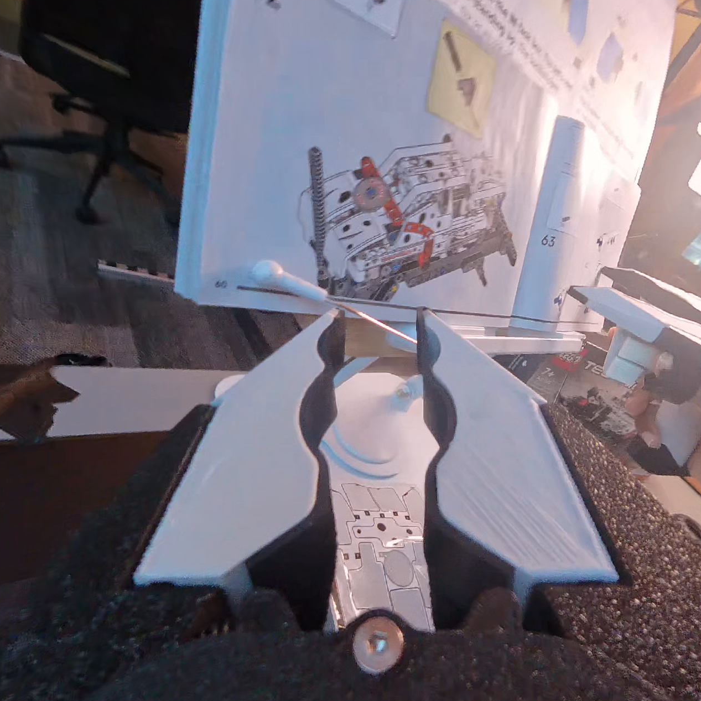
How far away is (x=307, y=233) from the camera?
0.170 m

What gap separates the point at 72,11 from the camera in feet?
5.502

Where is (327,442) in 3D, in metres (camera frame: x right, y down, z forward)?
(-0.016, 0.074, 0.362)

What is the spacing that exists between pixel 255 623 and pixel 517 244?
24.3 cm

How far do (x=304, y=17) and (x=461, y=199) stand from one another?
0.098 m

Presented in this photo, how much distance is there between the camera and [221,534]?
0.070m

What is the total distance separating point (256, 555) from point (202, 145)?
0.416ft

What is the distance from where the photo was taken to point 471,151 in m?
0.207

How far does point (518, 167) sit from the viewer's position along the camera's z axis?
23.2 centimetres

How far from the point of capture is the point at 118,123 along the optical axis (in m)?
1.842

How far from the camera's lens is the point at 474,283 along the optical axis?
0.765ft

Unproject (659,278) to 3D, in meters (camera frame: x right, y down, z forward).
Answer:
(0.445, -0.104, 0.600)

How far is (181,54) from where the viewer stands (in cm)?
177.7

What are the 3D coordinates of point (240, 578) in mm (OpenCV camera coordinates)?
(-15, 32, 64)

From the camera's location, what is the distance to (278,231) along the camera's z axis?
163 mm
